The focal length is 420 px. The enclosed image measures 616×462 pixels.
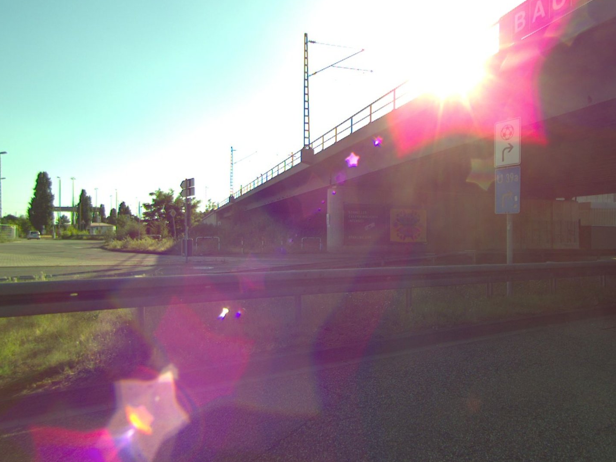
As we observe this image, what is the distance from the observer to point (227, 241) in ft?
107

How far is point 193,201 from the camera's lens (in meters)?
55.1

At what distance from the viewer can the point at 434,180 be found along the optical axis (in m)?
31.7

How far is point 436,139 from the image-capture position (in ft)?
64.0

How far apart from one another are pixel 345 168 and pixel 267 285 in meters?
25.2

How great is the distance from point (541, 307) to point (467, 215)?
99.7 ft

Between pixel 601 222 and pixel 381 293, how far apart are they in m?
47.9

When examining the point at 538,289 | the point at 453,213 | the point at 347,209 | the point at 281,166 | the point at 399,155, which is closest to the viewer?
the point at 538,289

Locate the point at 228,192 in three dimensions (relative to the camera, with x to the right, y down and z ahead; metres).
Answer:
(-13.18, -6.13, 70.59)

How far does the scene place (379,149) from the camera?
24898 millimetres

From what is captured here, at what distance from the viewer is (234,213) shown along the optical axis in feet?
230

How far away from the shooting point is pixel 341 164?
30.7 m

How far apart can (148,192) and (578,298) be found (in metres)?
53.3

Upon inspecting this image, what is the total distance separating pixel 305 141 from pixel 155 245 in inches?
488

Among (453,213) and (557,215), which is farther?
(557,215)

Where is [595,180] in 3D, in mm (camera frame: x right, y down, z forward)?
(21689, -3621, 32184)

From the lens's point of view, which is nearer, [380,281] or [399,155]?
[380,281]

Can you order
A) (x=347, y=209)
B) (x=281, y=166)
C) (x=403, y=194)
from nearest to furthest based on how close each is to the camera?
(x=347, y=209)
(x=403, y=194)
(x=281, y=166)

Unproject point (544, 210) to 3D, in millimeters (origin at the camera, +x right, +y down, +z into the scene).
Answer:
(22317, -1891, 40357)

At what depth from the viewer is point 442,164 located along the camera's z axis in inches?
937

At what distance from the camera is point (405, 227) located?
3317 cm

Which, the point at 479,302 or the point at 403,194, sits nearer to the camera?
the point at 479,302

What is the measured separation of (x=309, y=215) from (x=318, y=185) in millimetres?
41132
